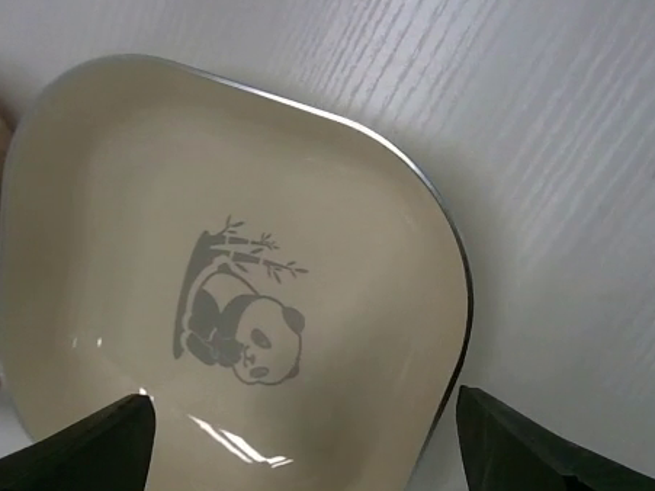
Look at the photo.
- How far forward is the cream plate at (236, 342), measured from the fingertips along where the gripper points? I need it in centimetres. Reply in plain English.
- The approach-axis offset between the TCP and the cream plate at (236, 342) is 4.4 centimetres.
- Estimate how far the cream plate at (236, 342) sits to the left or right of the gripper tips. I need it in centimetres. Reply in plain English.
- Lining my fingers up with the cream plate at (236, 342) takes a sideways move of 2.6 centimetres left.
